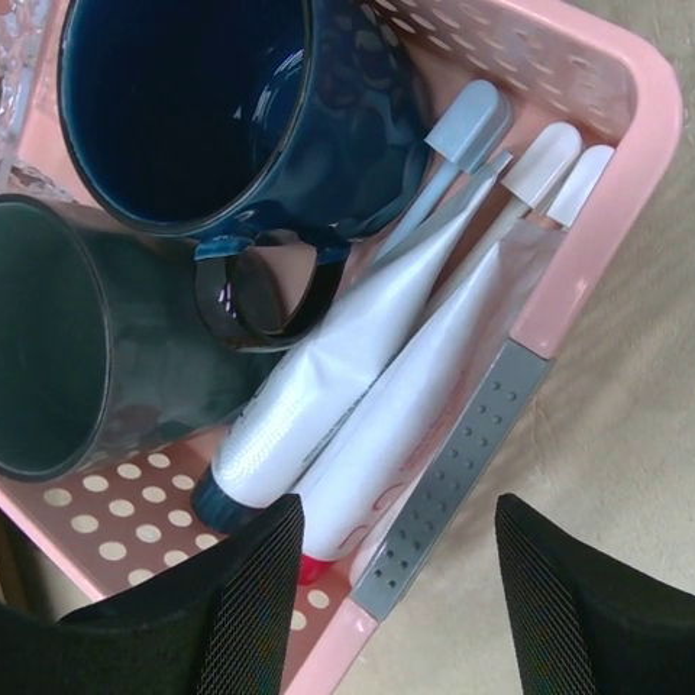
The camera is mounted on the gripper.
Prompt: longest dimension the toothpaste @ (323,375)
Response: approximately 16.5 cm

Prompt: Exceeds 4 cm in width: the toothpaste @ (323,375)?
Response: no

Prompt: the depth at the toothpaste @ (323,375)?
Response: approximately 20.8 cm

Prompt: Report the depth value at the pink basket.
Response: approximately 22.2 cm

